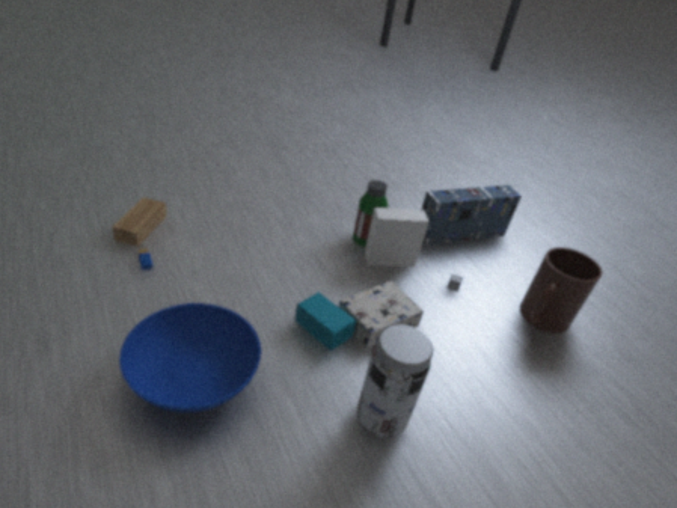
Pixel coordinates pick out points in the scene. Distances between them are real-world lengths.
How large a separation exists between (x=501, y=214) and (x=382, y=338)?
47.0cm

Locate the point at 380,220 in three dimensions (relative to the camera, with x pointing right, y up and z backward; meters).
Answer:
(0.062, 0.048, -0.745)

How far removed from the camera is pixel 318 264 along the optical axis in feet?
2.56

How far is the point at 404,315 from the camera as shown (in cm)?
67.0

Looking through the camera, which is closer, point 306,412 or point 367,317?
point 306,412

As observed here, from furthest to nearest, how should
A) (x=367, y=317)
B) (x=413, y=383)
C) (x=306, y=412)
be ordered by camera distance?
1. (x=367, y=317)
2. (x=306, y=412)
3. (x=413, y=383)

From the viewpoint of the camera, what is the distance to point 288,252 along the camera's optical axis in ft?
2.60

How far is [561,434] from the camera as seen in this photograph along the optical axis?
591 millimetres

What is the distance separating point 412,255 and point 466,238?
0.15 metres

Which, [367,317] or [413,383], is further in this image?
[367,317]

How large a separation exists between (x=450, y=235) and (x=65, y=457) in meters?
0.65

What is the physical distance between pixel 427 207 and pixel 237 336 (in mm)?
396

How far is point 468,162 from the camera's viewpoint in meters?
1.14

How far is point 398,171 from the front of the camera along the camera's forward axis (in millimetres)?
1064

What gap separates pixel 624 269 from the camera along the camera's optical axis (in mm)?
888

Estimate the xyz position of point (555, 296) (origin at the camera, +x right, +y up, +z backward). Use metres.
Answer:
(0.293, -0.058, -0.696)

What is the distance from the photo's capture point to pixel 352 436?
547 millimetres

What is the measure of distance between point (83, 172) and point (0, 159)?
0.15 meters

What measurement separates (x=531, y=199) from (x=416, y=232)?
39.3 cm

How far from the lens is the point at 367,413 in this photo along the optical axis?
538 millimetres

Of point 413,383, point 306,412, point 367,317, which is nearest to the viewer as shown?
point 413,383

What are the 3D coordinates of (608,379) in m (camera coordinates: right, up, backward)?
(0.353, -0.165, -0.674)
